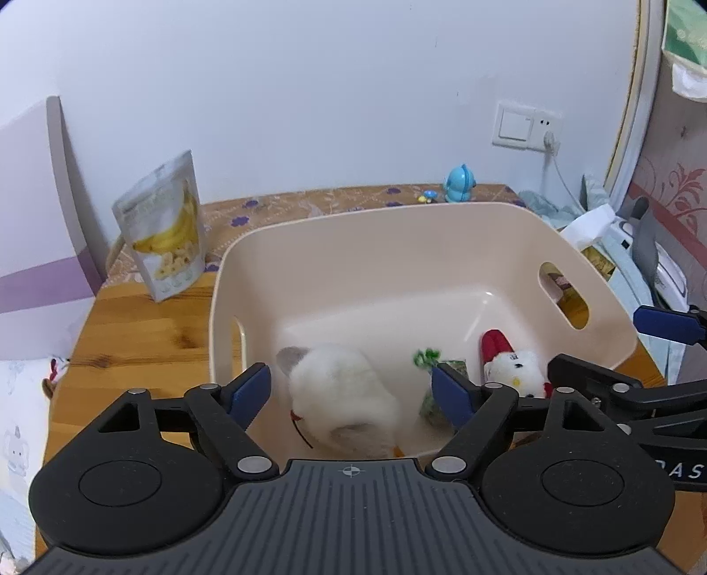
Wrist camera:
From the look of it, the point at x=368, y=170 is 55.7 cm from the camera.
From the look of it, the point at x=191, y=402 is 8.5 cm from the camera.
From the look of it, the point at x=327, y=358 is 25.1 cm from the camera.
From the look of it, the point at x=198, y=346 is 31.9 cm from the camera.
